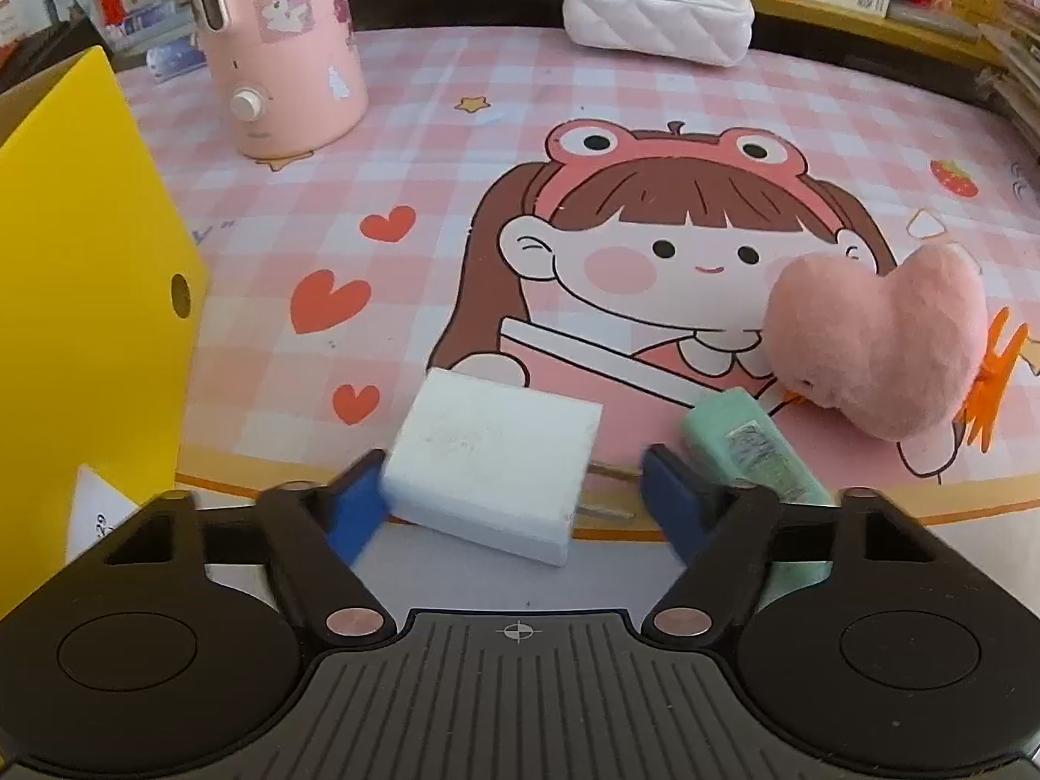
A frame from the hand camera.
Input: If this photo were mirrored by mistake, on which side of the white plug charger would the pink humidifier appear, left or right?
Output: Right.
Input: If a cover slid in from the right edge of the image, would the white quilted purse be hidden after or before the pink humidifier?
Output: Before.
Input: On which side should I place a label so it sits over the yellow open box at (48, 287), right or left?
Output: Left.
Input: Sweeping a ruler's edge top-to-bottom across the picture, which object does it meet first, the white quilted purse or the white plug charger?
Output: The white quilted purse.
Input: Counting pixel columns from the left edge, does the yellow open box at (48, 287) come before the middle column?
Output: Yes.
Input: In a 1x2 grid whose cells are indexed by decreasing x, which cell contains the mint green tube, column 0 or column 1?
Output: Column 0.
